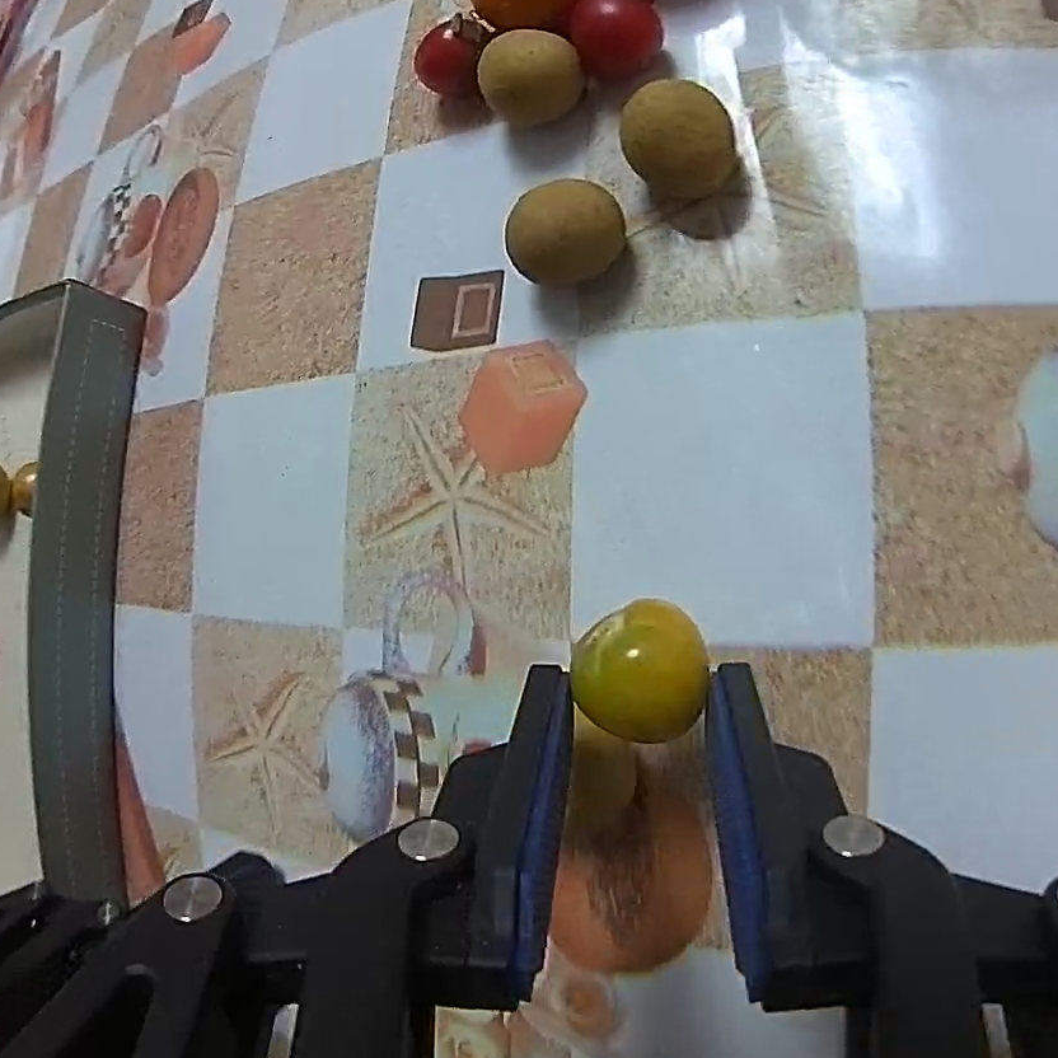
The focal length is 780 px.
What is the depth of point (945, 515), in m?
0.139
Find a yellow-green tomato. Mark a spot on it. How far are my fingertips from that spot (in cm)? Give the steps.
Where the fingertips would meet: at (642, 710), depth ≈ 12.9 cm
Yellow-green tomato: at (642, 661), depth ≈ 11.0 cm
Ahead = object depth - fingertip depth = 11.0 - 12.9 = -1.9 cm
Right of the fingertips ≈ 0.0 cm
Down from the fingertips ≈ -1.3 cm
Total distance = √(ahead² + right² + down²) = √((-1.9)² + 0.0² + (-1.3)²) = 2.3 cm
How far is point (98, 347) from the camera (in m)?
0.213
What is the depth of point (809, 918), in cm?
6.6
